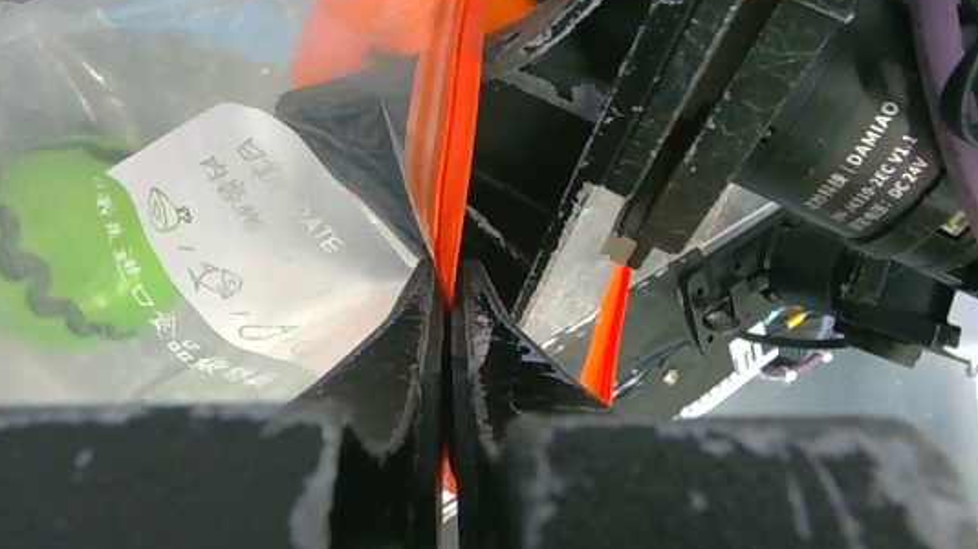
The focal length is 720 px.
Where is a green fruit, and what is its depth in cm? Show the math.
Pixel: (76, 216)
Edge pixels: (7, 161), (95, 348)
Span in the image = sqrt((95 - 7)^2 + (348 - 161)^2) = 207 px
Physical span ≈ 9.2 cm
Depth = focal length * physical span / span in the image = 720 * 9.2 / 207 = 32.0 cm
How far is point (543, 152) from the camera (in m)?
0.14
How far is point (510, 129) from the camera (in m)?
0.14
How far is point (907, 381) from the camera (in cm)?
67.5
